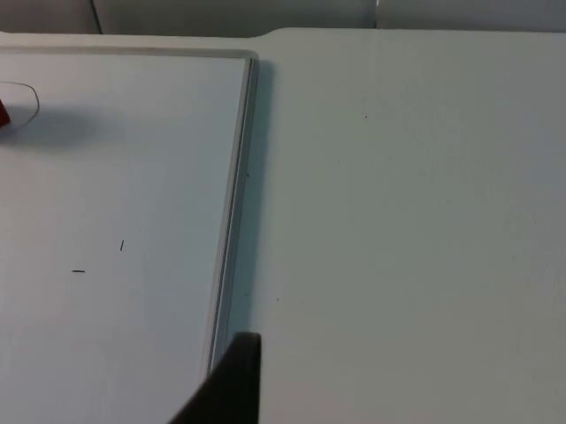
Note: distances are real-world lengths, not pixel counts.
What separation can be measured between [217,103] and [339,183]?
0.18 metres

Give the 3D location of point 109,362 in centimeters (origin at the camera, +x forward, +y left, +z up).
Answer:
(40.4, 12.9, -10.1)

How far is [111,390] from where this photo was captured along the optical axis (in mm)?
390

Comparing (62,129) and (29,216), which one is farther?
(62,129)

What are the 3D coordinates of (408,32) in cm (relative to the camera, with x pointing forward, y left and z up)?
(71.4, -16.5, 25.7)

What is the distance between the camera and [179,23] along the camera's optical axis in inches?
30.76

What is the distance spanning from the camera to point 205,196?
51.4cm

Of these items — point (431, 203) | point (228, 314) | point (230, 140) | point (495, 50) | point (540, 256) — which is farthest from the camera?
point (495, 50)

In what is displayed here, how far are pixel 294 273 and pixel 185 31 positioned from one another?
488 millimetres

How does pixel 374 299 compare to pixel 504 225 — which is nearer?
pixel 374 299

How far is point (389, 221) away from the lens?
0.50m

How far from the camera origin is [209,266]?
0.46 metres

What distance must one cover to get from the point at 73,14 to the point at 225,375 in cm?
81.9

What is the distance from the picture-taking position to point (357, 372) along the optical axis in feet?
1.31

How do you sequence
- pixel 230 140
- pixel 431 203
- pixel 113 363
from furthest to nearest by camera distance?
pixel 230 140 → pixel 431 203 → pixel 113 363

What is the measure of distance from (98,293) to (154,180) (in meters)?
0.13

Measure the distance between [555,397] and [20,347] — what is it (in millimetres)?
394

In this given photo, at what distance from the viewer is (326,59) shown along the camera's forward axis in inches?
26.67

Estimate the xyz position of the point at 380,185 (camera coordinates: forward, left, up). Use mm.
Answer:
(529, -97, 42)

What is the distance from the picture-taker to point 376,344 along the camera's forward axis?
41.5 cm

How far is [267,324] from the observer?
0.43 meters

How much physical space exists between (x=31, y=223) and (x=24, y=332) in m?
0.12

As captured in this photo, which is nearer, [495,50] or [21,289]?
[21,289]
